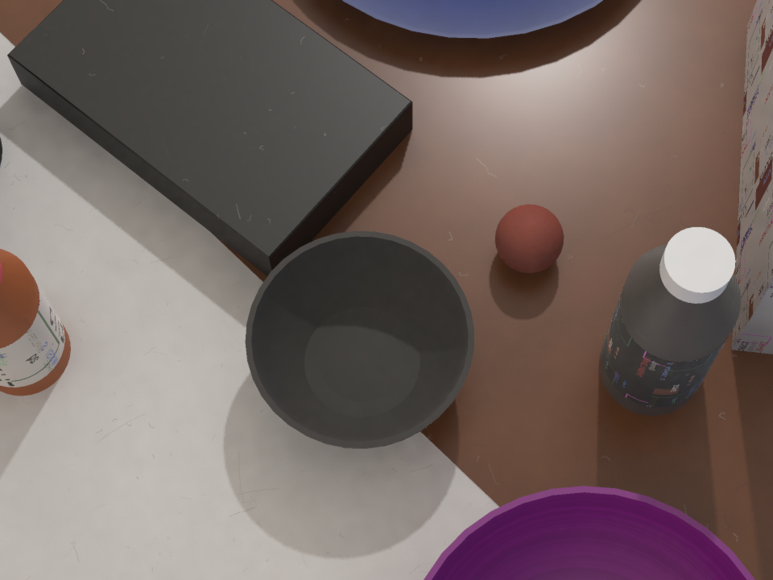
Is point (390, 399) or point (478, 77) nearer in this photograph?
point (390, 399)

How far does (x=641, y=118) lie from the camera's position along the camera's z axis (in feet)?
2.762

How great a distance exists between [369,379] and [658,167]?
19.5 cm

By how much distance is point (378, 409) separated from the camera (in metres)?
0.781

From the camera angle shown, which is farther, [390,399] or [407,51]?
[407,51]

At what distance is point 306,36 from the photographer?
2.705ft

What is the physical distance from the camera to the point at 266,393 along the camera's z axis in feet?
2.442

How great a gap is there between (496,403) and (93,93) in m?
0.266

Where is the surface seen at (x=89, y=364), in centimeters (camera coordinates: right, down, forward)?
(-15.3, 3.8, 79.7)

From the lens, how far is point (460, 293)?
76.1 cm

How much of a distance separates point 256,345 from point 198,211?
87 mm

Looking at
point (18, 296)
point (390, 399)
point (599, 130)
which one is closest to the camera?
point (18, 296)

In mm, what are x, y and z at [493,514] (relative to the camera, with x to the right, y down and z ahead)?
(49, 102, 709)

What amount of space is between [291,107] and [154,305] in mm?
126

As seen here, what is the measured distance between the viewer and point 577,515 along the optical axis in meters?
0.726

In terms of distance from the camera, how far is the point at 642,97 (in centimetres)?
84.6

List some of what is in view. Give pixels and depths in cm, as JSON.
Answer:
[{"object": "ball", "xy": [529, 238], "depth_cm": 78.1}, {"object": "bottle", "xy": [671, 322], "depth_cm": 67.7}]

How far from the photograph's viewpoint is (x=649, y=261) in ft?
2.259
